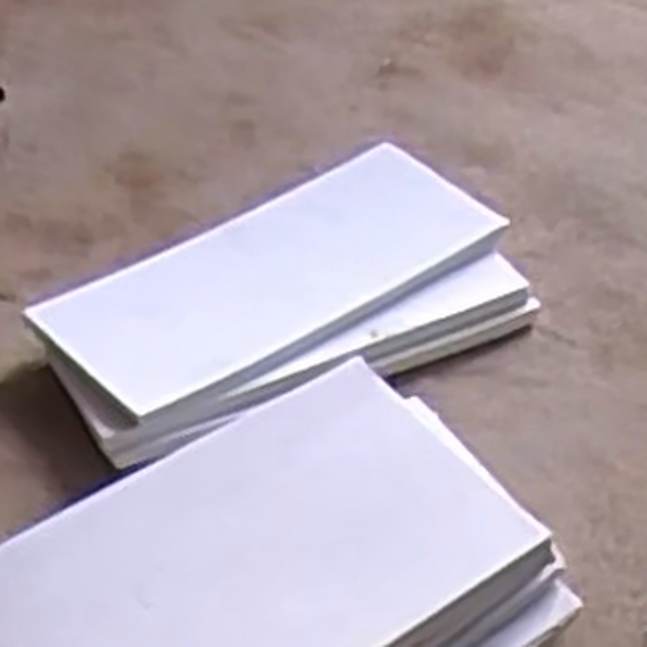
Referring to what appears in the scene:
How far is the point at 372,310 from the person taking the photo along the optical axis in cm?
79.9

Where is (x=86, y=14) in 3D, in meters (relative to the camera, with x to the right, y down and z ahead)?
(-0.191, -0.250, 1.120)

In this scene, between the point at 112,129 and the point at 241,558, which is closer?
the point at 241,558

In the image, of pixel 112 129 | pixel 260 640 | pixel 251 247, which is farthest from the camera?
pixel 112 129

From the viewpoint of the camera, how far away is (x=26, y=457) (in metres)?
0.746

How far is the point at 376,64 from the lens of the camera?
1077 millimetres

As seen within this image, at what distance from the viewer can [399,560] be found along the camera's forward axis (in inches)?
23.16

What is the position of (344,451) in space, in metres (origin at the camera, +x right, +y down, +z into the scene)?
(0.010, 0.061, 0.631)

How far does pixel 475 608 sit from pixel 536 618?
0.052m

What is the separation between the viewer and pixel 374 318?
2.609 feet

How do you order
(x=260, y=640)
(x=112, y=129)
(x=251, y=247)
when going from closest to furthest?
1. (x=260, y=640)
2. (x=251, y=247)
3. (x=112, y=129)

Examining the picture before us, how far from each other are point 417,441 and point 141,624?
156 mm

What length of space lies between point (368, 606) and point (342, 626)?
0.014 meters

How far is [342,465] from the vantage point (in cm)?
62.5

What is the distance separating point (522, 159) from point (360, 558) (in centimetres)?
46.5

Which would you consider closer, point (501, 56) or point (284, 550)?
point (284, 550)

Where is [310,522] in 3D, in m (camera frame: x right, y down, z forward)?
(-0.006, 0.092, 0.606)

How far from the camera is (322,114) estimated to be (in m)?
1.021

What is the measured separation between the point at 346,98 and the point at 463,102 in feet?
0.305

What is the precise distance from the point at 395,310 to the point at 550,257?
142 mm

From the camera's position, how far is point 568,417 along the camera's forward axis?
0.773 meters

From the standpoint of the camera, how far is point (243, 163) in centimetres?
96.6

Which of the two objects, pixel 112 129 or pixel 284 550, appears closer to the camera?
pixel 284 550
